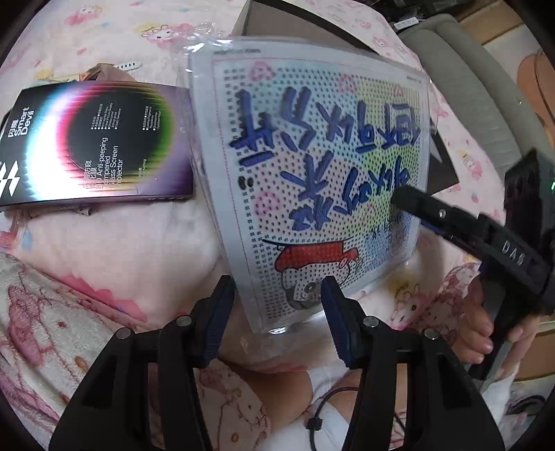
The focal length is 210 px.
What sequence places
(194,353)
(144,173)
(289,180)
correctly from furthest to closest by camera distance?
1. (144,173)
2. (289,180)
3. (194,353)

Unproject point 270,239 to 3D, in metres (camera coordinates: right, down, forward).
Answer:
(-0.003, 0.007, 0.104)

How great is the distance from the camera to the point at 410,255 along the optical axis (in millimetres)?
184

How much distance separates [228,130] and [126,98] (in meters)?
0.120

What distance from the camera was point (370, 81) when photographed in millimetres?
94

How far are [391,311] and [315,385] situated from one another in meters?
0.112

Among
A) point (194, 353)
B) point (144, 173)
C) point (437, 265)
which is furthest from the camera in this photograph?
point (437, 265)

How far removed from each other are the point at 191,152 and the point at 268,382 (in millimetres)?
198

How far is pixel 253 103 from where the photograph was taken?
80mm

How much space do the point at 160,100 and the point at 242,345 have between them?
0.664 feet

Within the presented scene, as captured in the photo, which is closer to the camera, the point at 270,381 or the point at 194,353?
the point at 194,353

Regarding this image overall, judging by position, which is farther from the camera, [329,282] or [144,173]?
[144,173]

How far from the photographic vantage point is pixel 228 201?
89 mm

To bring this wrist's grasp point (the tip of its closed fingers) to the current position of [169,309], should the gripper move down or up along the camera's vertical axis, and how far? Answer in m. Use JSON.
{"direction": "down", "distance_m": 0.024}

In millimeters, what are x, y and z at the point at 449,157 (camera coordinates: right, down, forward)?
(242, -95, 212)

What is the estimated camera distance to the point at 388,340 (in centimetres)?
6.2

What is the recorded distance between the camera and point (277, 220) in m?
0.102

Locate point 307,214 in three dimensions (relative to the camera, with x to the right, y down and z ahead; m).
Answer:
(0.016, -0.006, 0.108)

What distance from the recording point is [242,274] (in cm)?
10.7

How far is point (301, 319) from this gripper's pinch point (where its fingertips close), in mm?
40

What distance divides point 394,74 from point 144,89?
18.7 cm

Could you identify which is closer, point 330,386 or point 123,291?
point 123,291

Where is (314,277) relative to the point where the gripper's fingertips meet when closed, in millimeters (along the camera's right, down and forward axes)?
(24, -3, -3)

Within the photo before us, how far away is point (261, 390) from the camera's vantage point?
13.7 centimetres

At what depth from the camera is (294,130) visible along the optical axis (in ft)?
0.295

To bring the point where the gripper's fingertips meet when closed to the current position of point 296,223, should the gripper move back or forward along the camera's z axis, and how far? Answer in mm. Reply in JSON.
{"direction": "back", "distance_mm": 23}

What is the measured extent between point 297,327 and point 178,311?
3.46 inches
